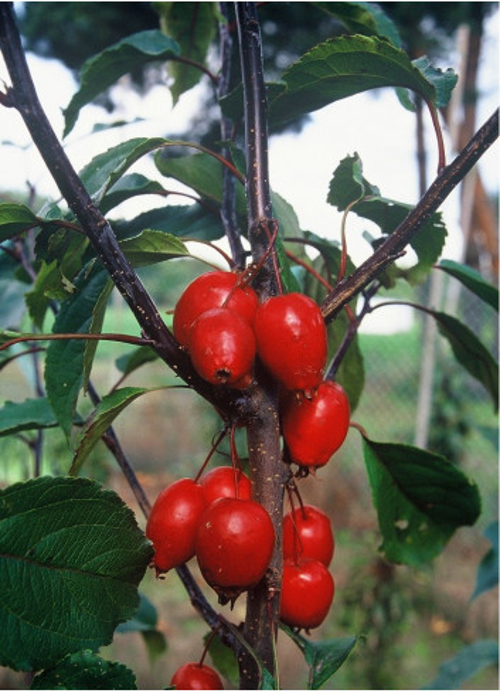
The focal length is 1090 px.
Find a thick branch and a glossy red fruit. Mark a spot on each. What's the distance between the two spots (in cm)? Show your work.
Thick branch: at (412, 220), depth: about 43.7 cm
Glossy red fruit: at (234, 546), depth: about 41.2 cm
Difference in the image plane: about 14.4 cm
Depth difference = 43.7 - 41.2 = 2.5 cm
Distance = sqrt(difference in the image plane^2 + depth difference^2) = sqrt(14.4^2 + 2.5^2) = 14.6 cm
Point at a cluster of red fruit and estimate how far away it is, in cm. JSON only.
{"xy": [278, 346], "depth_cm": 42.1}
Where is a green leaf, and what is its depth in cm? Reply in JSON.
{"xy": [353, 75], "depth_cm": 47.1}
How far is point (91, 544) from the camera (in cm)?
43.2
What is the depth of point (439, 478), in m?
0.560
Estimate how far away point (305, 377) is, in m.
0.424
